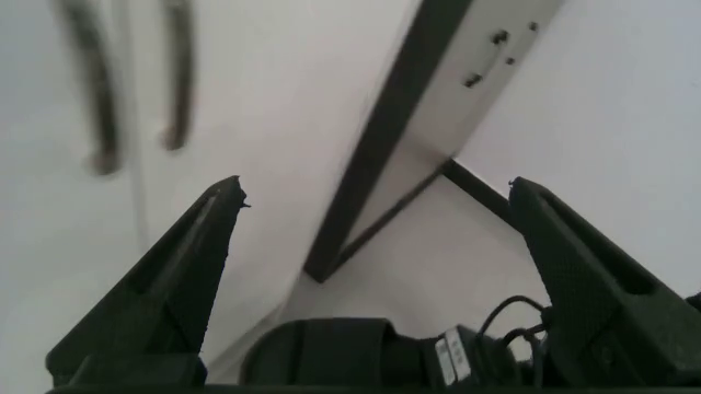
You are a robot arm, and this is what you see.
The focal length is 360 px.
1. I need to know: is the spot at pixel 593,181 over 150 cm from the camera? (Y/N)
N
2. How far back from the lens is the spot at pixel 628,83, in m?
It's about 0.901 m away.
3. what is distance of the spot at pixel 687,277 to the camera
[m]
Around 1.024 m.
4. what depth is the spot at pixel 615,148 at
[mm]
It's 1010 mm away.
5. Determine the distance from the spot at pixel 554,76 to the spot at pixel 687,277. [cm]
Roughly 70.4 cm in a straight line.
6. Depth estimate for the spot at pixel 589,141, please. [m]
Around 1.037 m.
